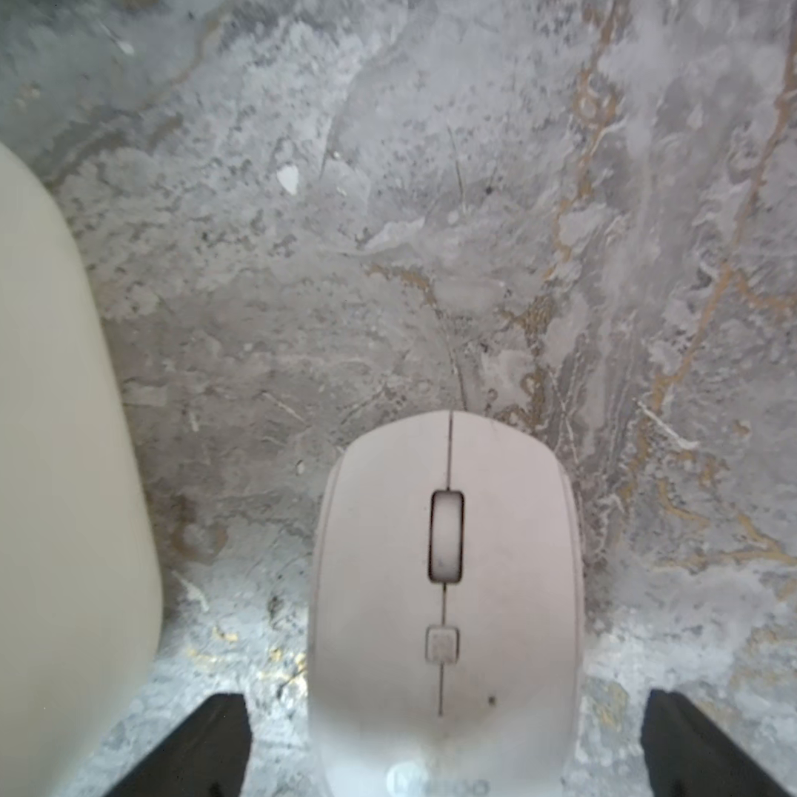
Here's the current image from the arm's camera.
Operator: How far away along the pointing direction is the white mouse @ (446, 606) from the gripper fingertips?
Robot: Still 0.5 inches.
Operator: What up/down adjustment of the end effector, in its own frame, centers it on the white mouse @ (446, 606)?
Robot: 0.6 inches up in the wrist view.
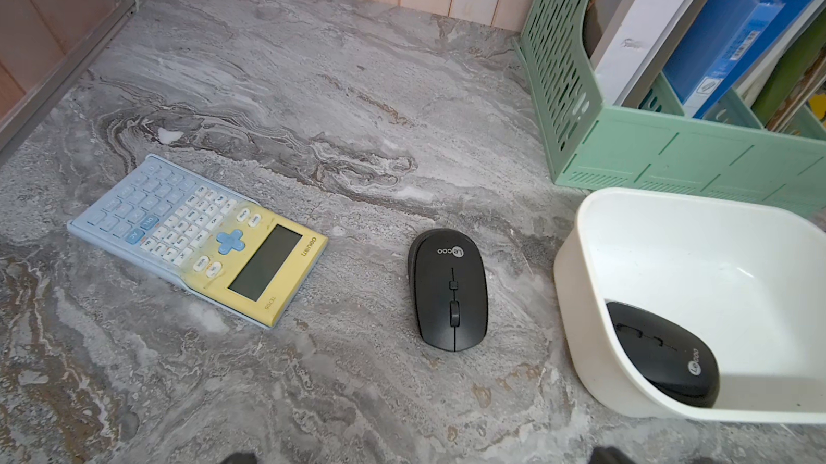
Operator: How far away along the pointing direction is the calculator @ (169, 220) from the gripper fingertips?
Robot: Still 7.1 inches.
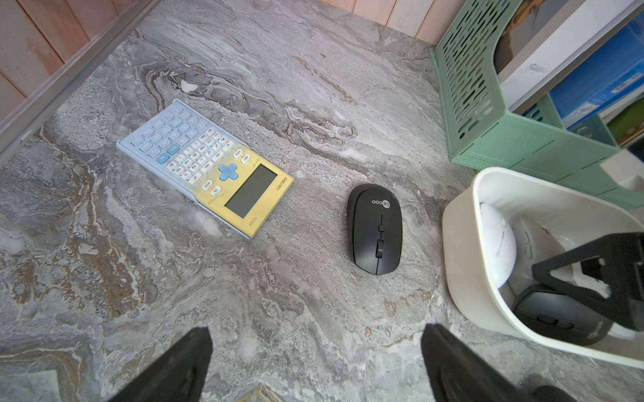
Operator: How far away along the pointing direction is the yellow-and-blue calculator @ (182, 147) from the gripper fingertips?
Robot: Still 6.8 inches.
